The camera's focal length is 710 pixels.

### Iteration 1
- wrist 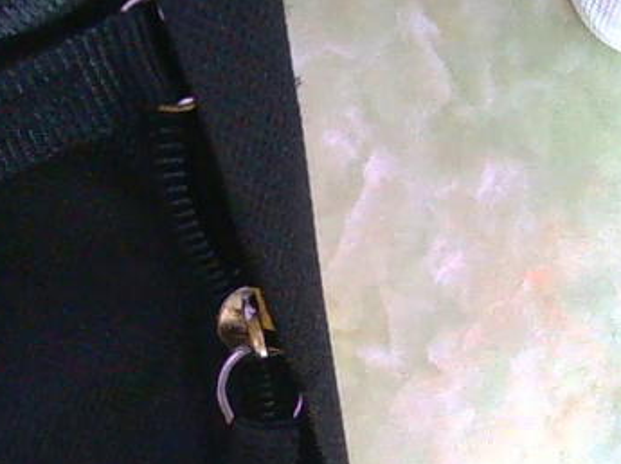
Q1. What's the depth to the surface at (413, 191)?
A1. 7.0 in.

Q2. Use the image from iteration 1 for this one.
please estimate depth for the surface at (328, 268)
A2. It's about 6.4 in away.


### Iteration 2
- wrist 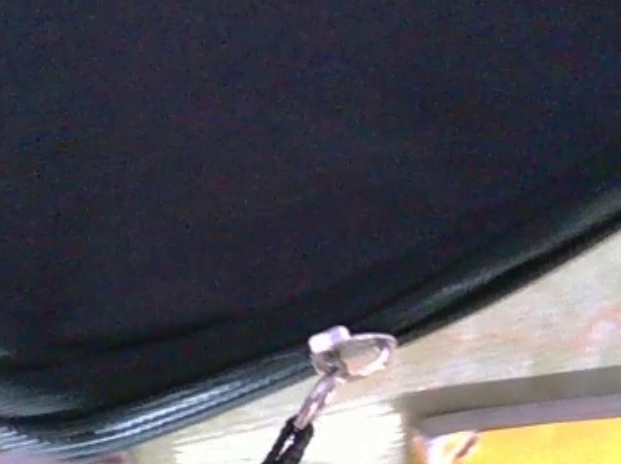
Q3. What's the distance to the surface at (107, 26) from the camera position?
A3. Roughly 6.7 in.


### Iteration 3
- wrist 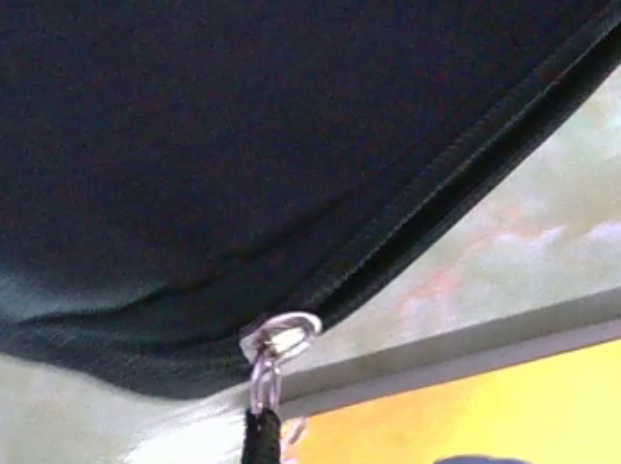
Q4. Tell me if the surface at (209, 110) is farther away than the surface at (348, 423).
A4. nope


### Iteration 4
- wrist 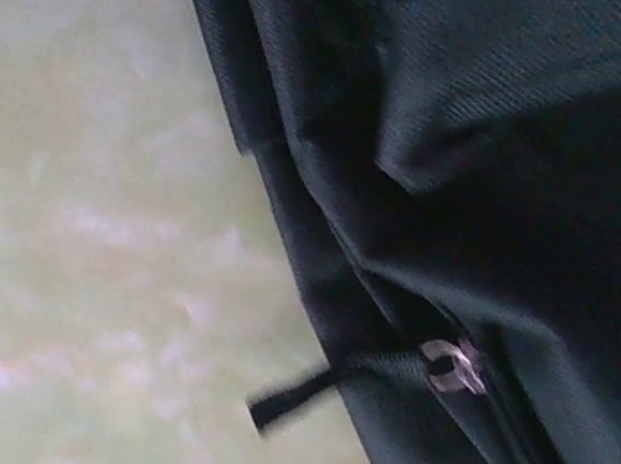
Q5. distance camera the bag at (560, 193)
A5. The bag at (560, 193) sits about 7.8 in away.

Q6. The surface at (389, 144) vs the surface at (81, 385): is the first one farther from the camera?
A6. nope

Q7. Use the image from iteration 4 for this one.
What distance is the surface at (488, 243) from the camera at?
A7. Approximately 7.3 in.

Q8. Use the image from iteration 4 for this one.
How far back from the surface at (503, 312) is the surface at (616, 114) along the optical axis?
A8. It's 1.1 in farther away.

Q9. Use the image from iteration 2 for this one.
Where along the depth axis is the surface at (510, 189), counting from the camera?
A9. The depth is 7.8 in.

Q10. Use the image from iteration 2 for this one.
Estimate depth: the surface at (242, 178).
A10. Estimated at 7.3 in.

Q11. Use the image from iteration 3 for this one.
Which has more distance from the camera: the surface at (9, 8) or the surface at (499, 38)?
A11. The surface at (499, 38) is the more distant one.

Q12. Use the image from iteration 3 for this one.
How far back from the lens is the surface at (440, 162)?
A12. I'd estimate 7.7 in.

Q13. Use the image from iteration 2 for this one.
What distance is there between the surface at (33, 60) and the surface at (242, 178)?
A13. The distance is about 2.3 in.

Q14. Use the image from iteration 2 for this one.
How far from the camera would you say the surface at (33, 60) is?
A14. 6.6 in from the camera.

